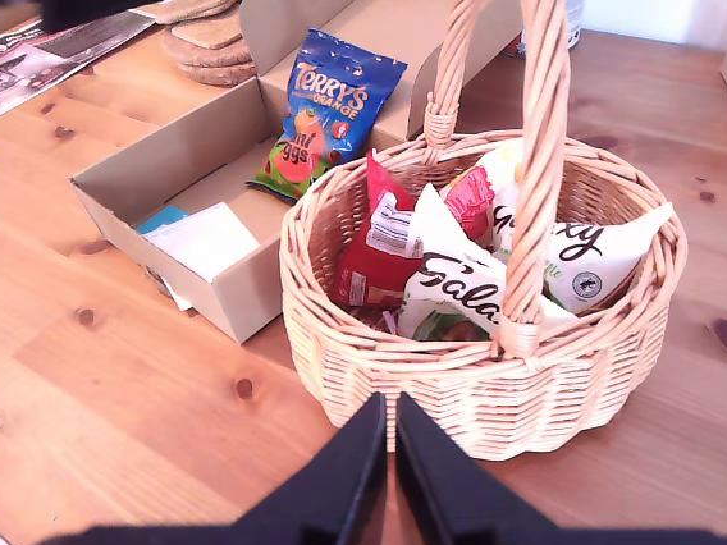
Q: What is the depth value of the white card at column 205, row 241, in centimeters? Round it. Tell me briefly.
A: It's about 50 cm away.
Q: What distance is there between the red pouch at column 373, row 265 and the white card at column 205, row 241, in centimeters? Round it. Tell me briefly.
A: Roughly 20 cm in a straight line.
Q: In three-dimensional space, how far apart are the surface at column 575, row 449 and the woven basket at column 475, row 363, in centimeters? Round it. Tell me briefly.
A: Around 13 cm, point to point.
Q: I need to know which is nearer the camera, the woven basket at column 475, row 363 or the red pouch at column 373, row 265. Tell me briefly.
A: the woven basket
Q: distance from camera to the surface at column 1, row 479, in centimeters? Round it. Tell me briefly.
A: Approximately 37 cm.
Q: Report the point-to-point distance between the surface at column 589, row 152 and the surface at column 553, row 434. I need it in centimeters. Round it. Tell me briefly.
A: Approximately 17 cm.
